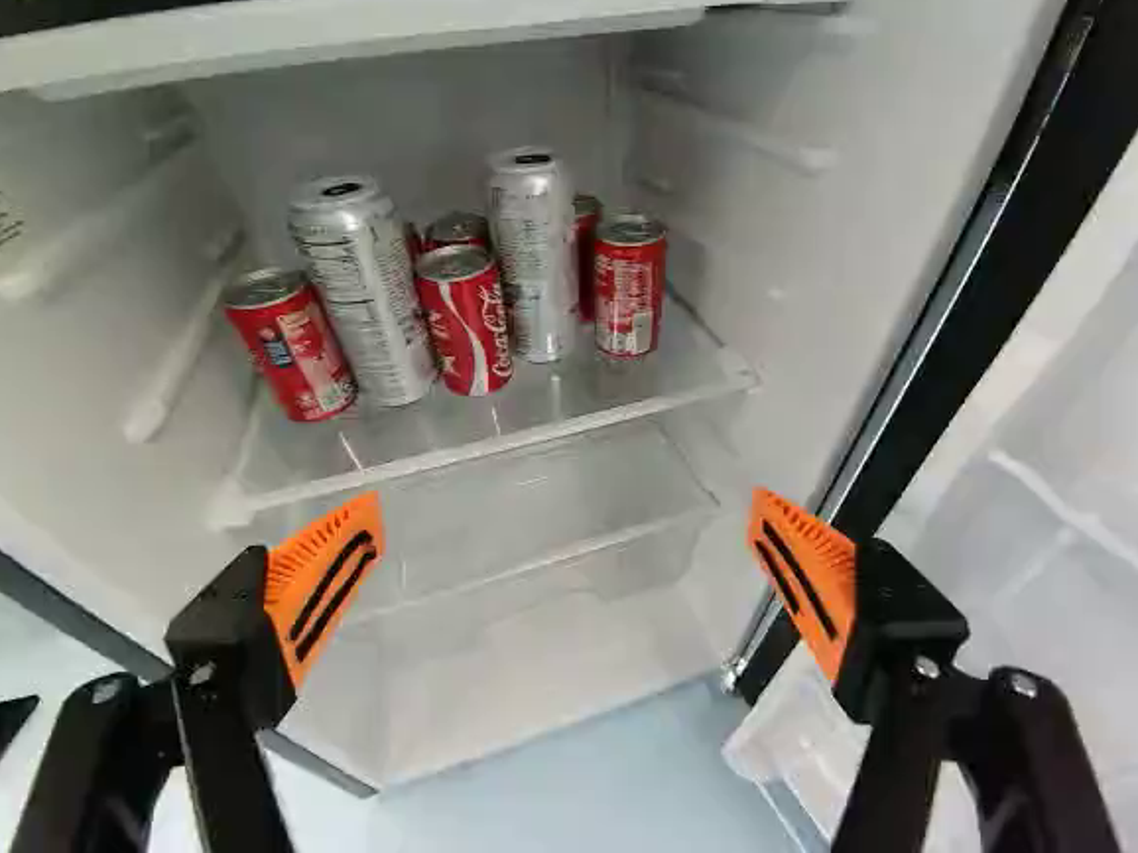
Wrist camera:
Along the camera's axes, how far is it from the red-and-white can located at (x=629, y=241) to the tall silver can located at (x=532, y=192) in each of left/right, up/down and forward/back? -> 2.7 in left, 0.9 in up, 1.2 in back
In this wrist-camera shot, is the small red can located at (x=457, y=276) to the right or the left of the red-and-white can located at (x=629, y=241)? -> left
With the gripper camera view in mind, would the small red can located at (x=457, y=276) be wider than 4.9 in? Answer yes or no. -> no
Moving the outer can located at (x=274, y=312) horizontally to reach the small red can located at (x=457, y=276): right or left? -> right
